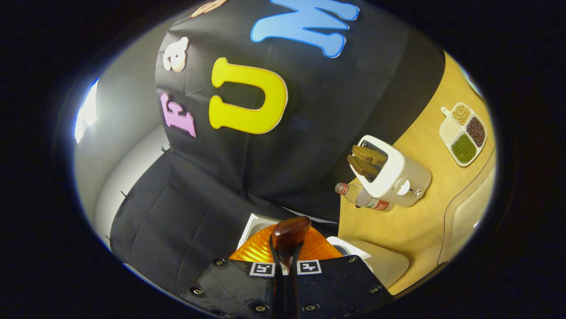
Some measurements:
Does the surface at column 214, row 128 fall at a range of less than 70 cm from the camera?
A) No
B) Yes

B

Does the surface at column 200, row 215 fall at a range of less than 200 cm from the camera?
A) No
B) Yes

B

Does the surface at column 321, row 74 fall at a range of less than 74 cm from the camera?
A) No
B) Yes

B

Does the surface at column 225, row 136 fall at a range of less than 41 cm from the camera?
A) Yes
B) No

B

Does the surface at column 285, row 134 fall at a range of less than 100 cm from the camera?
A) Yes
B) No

A

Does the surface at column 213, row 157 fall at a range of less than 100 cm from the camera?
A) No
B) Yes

B

